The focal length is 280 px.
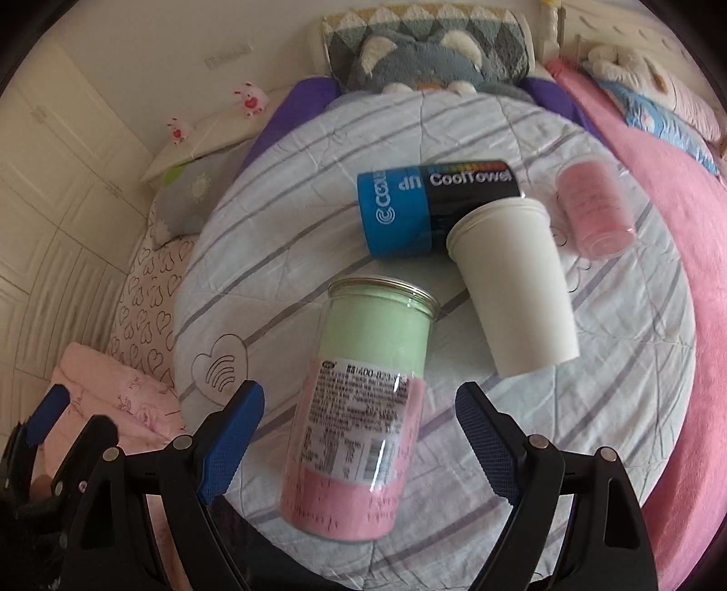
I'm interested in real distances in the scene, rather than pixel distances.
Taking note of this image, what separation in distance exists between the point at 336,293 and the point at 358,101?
13.26 inches

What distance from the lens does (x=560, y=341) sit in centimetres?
11.8

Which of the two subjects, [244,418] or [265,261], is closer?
[244,418]

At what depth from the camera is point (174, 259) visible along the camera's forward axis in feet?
3.119

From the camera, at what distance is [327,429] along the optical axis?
0.116m

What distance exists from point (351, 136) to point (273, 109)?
0.907 m

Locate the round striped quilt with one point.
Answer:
(636, 387)

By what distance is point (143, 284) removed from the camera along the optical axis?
973 millimetres

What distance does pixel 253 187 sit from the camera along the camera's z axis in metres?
0.291

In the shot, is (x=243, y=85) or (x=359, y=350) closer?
(x=359, y=350)

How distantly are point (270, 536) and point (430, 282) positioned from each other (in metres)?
0.233

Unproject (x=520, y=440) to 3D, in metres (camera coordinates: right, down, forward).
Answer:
(0.051, 0.040, 0.071)

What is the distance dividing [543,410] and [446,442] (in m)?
0.069

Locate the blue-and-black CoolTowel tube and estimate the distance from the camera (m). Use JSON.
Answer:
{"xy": [436, 205], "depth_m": 0.158}

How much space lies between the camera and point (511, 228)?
132 mm

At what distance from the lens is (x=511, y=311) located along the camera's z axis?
13.3 centimetres

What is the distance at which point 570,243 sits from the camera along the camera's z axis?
17.9cm

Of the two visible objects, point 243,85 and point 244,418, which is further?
point 243,85

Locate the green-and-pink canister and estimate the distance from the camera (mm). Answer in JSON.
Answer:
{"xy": [364, 400], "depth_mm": 118}

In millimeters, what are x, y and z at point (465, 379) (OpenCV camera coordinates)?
(70, 44, 169)
